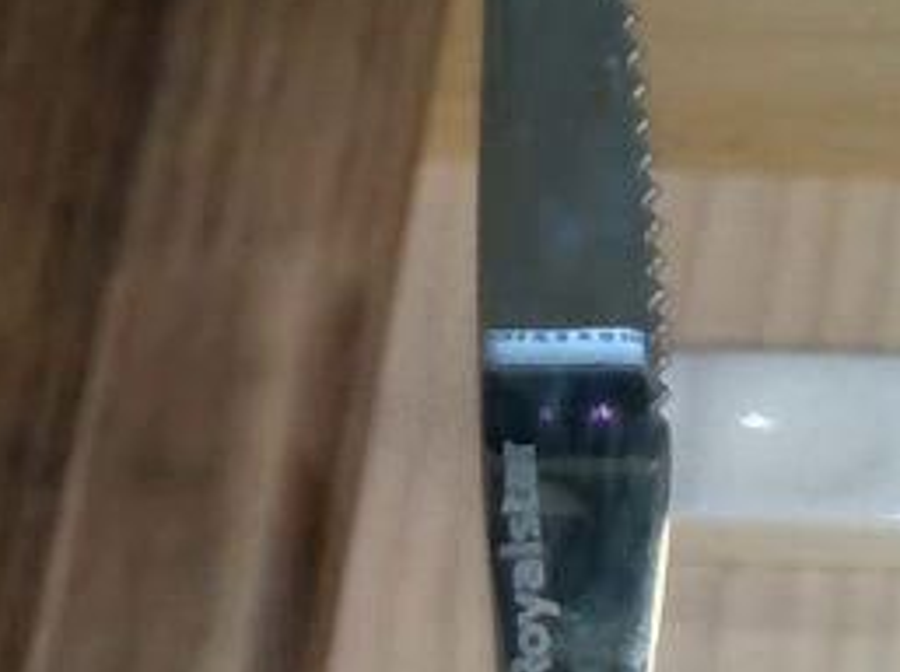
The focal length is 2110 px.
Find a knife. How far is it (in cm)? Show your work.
Pixel: (565, 222)
Opposite edges: (481, 360), (659, 355)
Size in the image = sqrt((659 - 481)^2 + (360 - 355)^2) = 178 px
Physical size: about 1.4 cm
Distance from the camera = focal length * physical size / size in the image = 2110 * 1.4 / 178 = 16.6 cm
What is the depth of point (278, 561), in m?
0.36
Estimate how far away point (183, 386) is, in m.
0.38
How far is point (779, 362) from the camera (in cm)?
45.2
